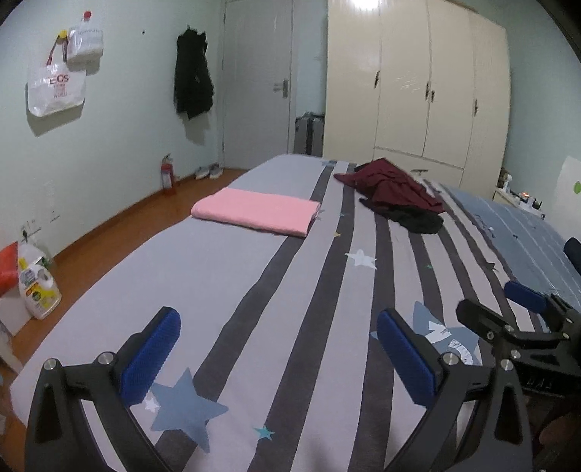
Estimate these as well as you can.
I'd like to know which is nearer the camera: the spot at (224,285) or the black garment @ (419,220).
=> The spot at (224,285)
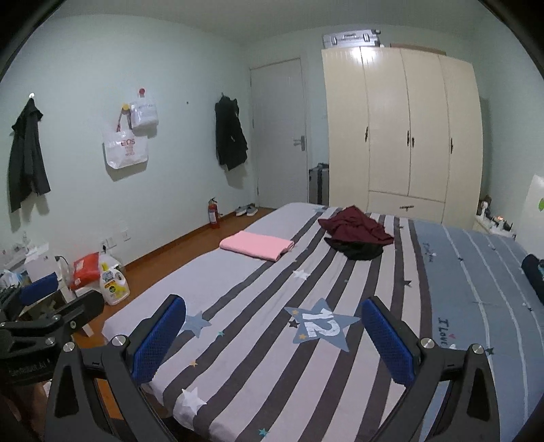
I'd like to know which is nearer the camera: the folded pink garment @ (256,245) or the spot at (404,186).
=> The folded pink garment @ (256,245)
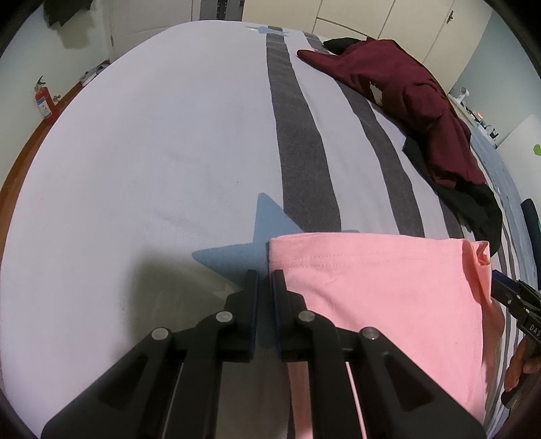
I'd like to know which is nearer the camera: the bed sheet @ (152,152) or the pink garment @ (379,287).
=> The pink garment
